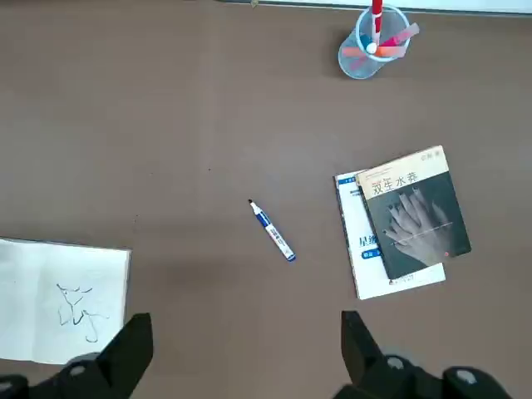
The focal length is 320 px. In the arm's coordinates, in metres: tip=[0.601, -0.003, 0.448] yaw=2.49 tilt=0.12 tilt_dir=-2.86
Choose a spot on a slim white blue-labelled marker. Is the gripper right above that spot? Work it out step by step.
Slim white blue-labelled marker: at (274, 233)
Where the gripper would land: (246, 225)
Offset right in the picture ≈ 0.050 m
Offset up in the picture ≈ -0.013 m
Picture right, in the arm's axes = (cos(yaw), sin(yaw)) = (cos(2.49), sin(2.49)) = (-0.795, 0.606)
Picture up, in the arm's axes = (-sin(yaw), cos(yaw)) = (-0.606, -0.795)
Move = offset right × picture right + offset up × picture up = 0.050 × (-0.795, 0.606) + (-0.013) × (-0.606, -0.795) = (-0.032, 0.041) m
Target = tip + move = (0.601, -0.003) + (-0.032, 0.041) = (0.569, 0.038) m
Length of the move = √((-0.032)² + 0.041²) = 0.052 m
Lined up (within 0.02 m)? 0.052 ≥ 0.02, so no
